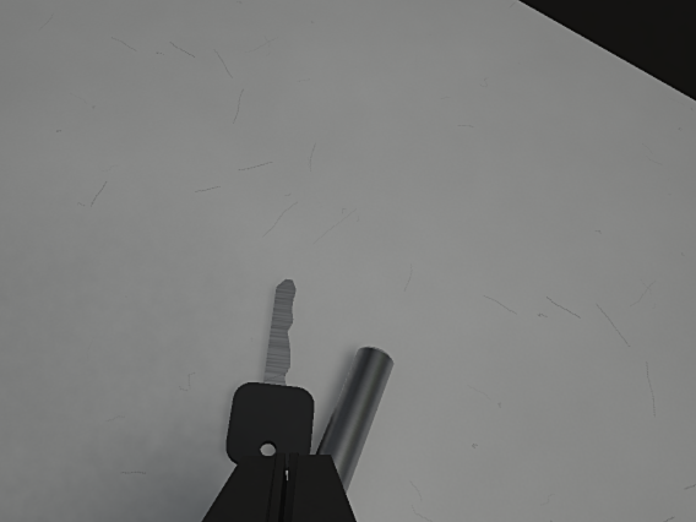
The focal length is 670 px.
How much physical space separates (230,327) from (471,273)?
0.252 feet

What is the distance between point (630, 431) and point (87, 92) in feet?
0.67

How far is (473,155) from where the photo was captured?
23.9cm

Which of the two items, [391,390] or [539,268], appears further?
[539,268]

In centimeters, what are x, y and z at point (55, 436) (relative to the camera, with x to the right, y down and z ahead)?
(-7.3, 4.4, 16.7)

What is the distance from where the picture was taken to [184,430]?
172 millimetres

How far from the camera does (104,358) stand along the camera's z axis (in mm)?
179

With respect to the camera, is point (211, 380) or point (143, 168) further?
point (143, 168)

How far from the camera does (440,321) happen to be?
20.0cm

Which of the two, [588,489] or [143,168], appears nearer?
[588,489]

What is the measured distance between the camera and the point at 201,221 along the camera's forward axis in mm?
207

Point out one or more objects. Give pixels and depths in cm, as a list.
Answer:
- key [272,398]: 17.7 cm

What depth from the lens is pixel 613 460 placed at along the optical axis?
0.18m

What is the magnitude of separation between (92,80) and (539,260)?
164 millimetres

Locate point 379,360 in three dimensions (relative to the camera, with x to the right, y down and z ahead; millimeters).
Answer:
(8, 27, 179)

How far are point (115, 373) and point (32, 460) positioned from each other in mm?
28

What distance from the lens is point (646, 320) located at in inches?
8.34

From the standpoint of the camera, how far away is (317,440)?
17.6 centimetres
